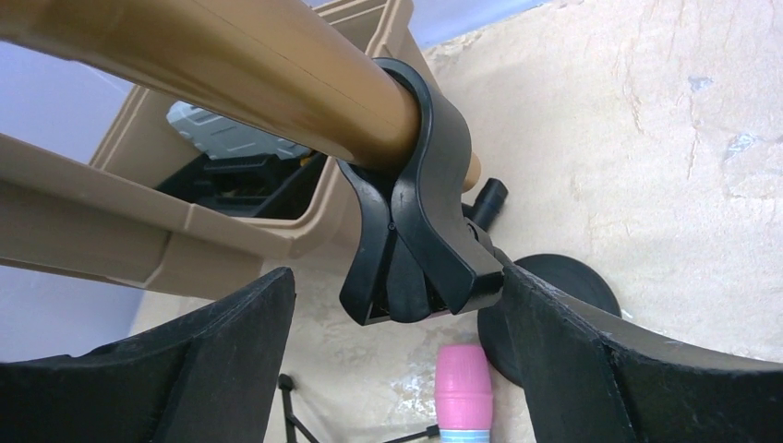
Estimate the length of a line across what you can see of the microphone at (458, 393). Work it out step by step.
Actual size: about 4.2 cm
Opposite edges: (435, 393), (491, 393)
Size in the image = 491 - 435 = 56 px
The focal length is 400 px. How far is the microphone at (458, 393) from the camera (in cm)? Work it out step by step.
Distance from the camera = focal length * actual size / size in the image = 400 * 4.2 / 56 = 30.0 cm
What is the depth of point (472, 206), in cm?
40.4
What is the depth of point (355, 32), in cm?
37.1
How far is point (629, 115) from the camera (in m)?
0.363
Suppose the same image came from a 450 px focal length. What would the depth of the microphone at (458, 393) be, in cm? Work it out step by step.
Distance from the camera = focal length * actual size / size in the image = 450 * 4.2 / 56 = 33.8 cm
